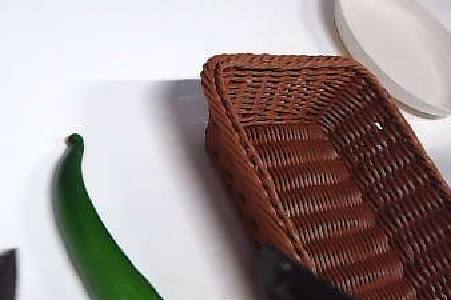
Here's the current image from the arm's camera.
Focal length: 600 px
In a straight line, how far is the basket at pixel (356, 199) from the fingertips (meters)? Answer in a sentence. I estimate 0.415 metres.
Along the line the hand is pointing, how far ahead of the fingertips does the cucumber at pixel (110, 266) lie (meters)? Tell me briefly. Roughly 0.188 metres ahead of the tips.
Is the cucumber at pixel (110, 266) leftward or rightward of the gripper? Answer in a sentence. Pretty sure it's left.
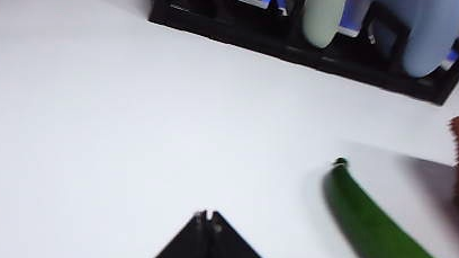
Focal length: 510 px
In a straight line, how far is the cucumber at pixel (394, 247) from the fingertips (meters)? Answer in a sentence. I estimate 0.226 metres.
